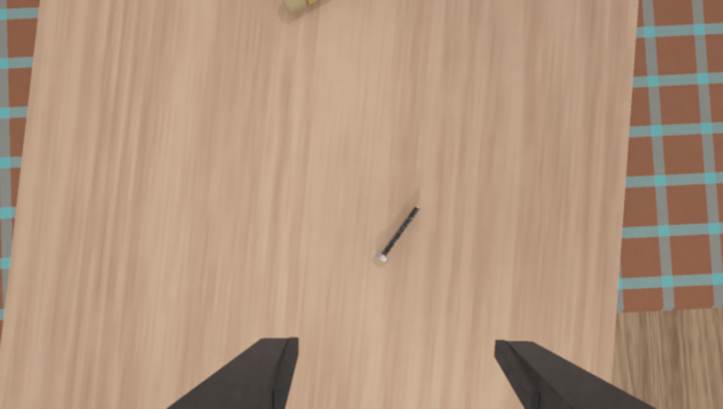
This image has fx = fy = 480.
I need to move sideways to line up with the spot at pixel (x=172, y=304), and the move is 3 in left.
To line the gripper up with the spot at pixel (x=241, y=108), it should move 2 in left and 2 in up.
Along the gripper's pointing direction, the bolt lies ahead of the fingertips by 3 in.
Right now, the spot at pixel (x=683, y=116) is 7 in from the gripper tips.
The gripper's remaining advance to be level with the spot at pixel (x=172, y=304) is 3 in.
